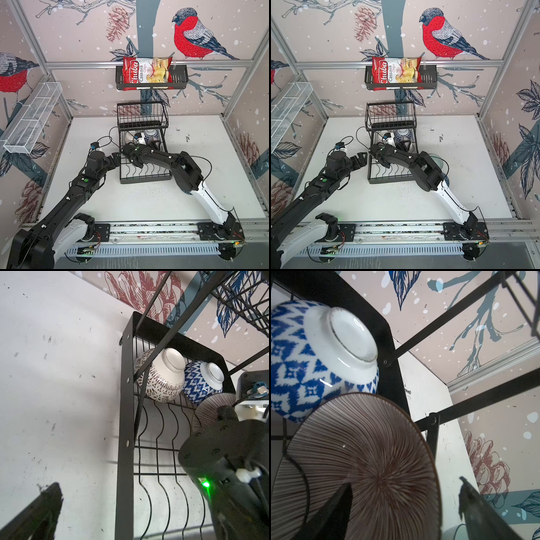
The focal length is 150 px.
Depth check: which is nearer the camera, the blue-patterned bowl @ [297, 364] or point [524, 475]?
The blue-patterned bowl @ [297, 364].
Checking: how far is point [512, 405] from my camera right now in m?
0.559 meters.
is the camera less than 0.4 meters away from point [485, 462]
Nope.
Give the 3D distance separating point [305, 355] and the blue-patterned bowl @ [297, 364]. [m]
0.007 meters.
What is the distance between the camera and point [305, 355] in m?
0.101 meters.
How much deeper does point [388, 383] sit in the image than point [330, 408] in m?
0.095 meters.
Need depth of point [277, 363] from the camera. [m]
0.097 meters.
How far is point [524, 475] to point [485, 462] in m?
0.120 meters.
